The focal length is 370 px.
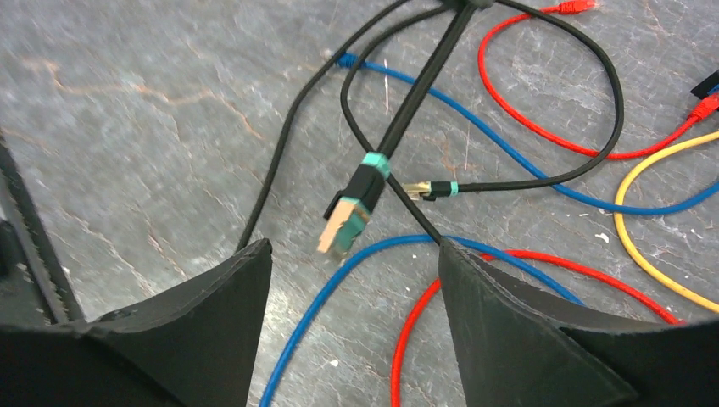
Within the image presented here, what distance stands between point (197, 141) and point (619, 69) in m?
0.422

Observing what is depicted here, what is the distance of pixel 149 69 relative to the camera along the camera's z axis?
1.186 feet

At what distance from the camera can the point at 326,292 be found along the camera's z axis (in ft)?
0.876

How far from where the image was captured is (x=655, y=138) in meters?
0.334

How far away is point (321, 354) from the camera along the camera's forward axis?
252 mm

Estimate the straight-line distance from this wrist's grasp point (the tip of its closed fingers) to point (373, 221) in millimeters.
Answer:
147

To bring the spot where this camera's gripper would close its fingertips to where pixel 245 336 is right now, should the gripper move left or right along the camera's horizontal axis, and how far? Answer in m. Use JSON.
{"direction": "left", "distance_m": 0.034}

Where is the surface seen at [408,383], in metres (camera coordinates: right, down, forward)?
(0.034, 0.120, 0.245)

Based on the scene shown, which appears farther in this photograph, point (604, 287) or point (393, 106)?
point (393, 106)

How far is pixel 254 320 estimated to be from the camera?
126mm

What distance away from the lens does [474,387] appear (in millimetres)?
106

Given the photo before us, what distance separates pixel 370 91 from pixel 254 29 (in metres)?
0.150

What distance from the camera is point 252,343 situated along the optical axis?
123 millimetres

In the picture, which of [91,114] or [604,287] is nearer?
[604,287]

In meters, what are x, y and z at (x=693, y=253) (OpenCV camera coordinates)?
(0.266, 0.038, 0.288)

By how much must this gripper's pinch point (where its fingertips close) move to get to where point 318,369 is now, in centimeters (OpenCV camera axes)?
(-2.6, 9.5, 9.9)

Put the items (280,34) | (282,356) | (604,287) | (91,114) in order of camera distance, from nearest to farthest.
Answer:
(282,356) → (604,287) → (91,114) → (280,34)

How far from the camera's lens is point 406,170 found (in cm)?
31.6

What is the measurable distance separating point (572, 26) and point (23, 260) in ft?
1.804

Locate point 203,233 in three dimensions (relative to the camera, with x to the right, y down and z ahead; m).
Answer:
(-0.122, 0.023, 0.289)

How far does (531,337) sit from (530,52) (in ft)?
1.272

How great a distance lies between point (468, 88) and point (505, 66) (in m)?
0.052

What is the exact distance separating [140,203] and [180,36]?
19.6 cm

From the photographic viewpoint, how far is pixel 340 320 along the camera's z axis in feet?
0.860

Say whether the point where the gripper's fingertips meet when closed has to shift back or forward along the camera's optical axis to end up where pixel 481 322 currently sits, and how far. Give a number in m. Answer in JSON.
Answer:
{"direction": "back", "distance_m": 0.050}

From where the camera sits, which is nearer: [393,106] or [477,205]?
[477,205]

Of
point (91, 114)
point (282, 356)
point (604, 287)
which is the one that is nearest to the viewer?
point (282, 356)
